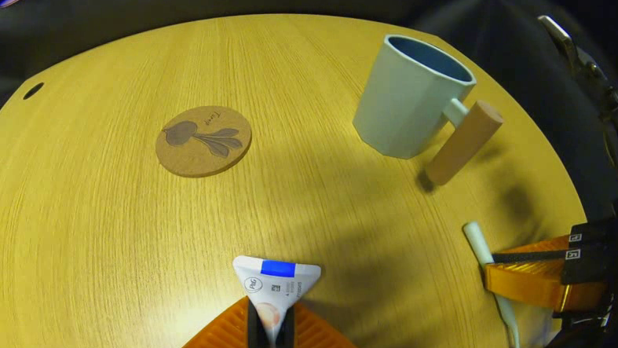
> What's the range from the camera to the coaster? Give it in metres. Leave out the unit.
0.189
> From the camera, how far is the table near (x=88, y=232)? Give it in metres. Leave out the unit.
0.126
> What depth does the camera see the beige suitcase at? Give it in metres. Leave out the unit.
Beige suitcase not visible
> I want to know how far the surface at (x=140, y=228) is from the camera. Give it in metres. Leave out the unit.
0.139
> Point to the toothpaste, then give the depth in metres.
(x=275, y=282), 0.122 m
